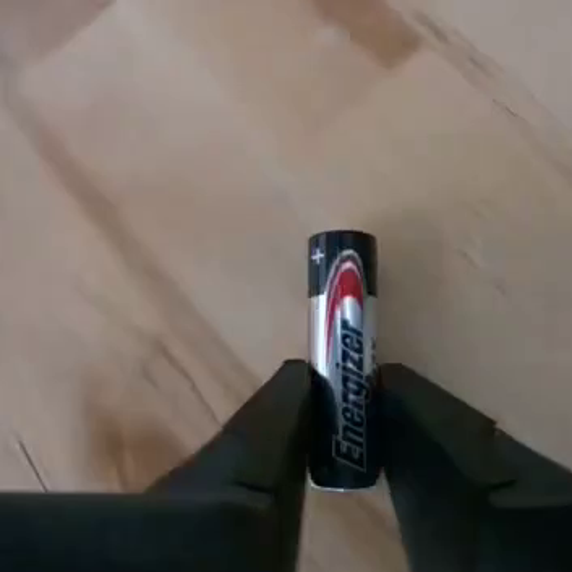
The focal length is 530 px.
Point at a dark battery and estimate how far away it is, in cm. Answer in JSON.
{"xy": [342, 347], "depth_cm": 9.4}
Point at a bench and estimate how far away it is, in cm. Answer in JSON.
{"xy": [73, 243], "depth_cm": 11.9}
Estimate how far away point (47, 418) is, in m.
0.12
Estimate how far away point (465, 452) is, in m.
0.07
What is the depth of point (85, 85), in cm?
12.3
